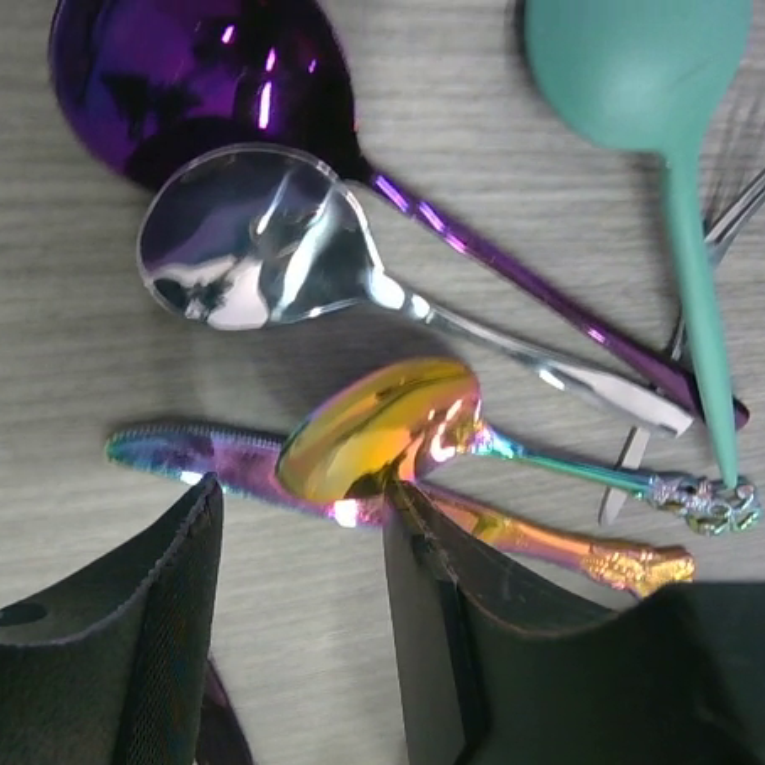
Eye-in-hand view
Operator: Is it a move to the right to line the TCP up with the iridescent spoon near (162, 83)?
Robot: No.
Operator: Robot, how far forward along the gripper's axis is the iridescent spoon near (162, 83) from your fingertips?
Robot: 14 millimetres.
